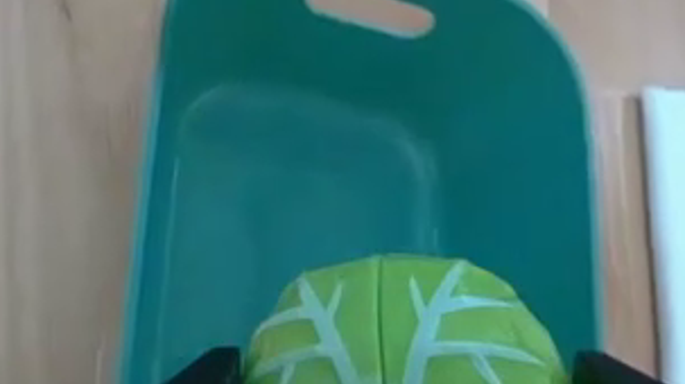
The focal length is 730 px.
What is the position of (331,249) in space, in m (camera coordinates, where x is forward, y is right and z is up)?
(0.203, -0.003, -0.016)

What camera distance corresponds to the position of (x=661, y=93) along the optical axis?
27.2 cm

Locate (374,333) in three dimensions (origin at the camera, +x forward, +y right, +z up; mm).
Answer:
(89, 4, -17)

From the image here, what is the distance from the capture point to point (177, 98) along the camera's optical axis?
192 millimetres

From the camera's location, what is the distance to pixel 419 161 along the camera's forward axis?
221 mm

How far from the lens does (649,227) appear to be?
257 millimetres

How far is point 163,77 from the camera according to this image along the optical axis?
6.22 inches

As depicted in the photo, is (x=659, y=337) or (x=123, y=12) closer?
(x=123, y=12)

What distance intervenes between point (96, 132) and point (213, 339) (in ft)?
0.201

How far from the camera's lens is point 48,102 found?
0.618ft

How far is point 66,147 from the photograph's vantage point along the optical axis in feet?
0.612

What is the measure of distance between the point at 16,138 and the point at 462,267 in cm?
13.0

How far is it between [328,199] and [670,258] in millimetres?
126

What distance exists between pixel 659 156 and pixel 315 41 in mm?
143

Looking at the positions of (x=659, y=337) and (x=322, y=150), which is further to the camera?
(x=659, y=337)

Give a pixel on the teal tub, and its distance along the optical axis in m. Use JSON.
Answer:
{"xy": [204, 147], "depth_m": 0.198}

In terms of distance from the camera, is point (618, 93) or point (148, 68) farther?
point (618, 93)

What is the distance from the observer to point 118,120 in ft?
0.637
